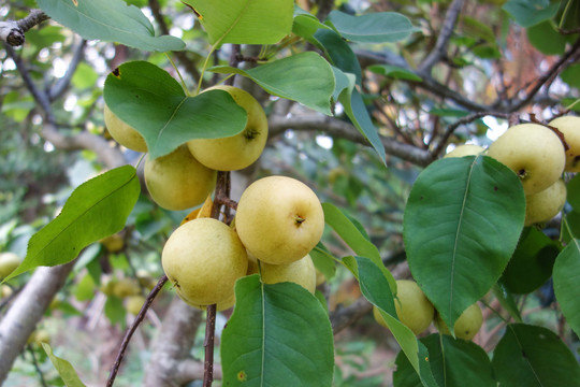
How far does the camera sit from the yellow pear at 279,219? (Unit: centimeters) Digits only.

30.3

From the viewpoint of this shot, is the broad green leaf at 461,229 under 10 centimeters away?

no

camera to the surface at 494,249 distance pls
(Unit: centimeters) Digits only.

34.2

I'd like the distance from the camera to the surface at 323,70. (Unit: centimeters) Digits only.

31.2

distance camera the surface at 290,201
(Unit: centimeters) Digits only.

30.6

